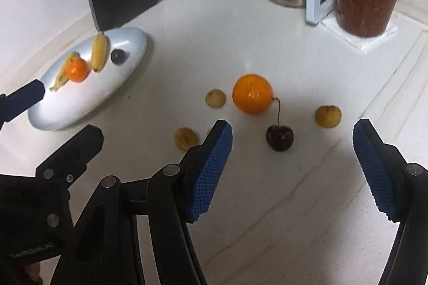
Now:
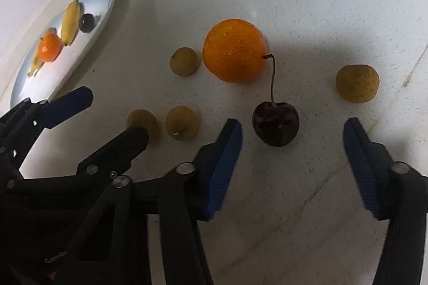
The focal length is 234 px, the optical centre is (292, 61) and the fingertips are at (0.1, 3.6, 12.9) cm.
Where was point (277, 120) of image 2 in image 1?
[281, 135]
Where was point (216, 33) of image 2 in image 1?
[242, 82]
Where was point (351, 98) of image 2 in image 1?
[324, 125]
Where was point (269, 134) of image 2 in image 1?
[275, 143]
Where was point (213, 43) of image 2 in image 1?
[240, 88]
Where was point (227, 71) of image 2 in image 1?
[249, 107]
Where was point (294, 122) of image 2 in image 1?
[291, 137]
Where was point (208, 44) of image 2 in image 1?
[237, 89]
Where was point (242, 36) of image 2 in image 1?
[260, 85]
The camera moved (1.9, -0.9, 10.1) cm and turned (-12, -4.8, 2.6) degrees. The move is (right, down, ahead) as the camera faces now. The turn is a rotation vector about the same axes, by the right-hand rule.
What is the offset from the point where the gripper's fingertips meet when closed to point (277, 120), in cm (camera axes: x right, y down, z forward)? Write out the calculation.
Same point in image 1: (281, 135)
Lens distortion: too large to triangulate
Depth by eye ≈ 12.8 cm
Right of the camera = (x - centre x) × depth / focal length = (277 - 292) × 12.8 / 234 = -0.8 cm
Down from the camera = (y - centre y) × depth / focal length = (120 - 61) × 12.8 / 234 = 3.2 cm
Offset = (right, down, depth) - fingertips = (-0.8, 3.2, 12.8) - (0.1, 3.6, 12.9) = (-0.9, -0.4, -0.1) cm
Between the fingers? yes
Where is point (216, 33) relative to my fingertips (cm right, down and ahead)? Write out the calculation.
Same point in image 1: (242, 82)
Lens distortion: small
With the camera's turn undone = (242, 82) rotated by (12, 4.8, -2.6) degrees = (262, 35)
Disparity in x = 262 - 216 = 46 px
Pixels from centre = 262 - 292 = -30 px
Depth = (focal length × move right - pixels from centre × move ahead) / disparity = (234 × 1.9 - (-30) × 10.1) / 46 = (444.6 - (-303)) / 46 = 747.6 / 46 = 16.3 cm
Right of the camera ≈ -5.5 cm
Down from the camera ≈ -2.1 cm
Offset = (right, down, depth) - fingertips = (-5.5, -2.1, 16.3) - (0.1, 3.6, 12.9) = (-5.6, -5.7, 3.4) cm
Between the fingers? no
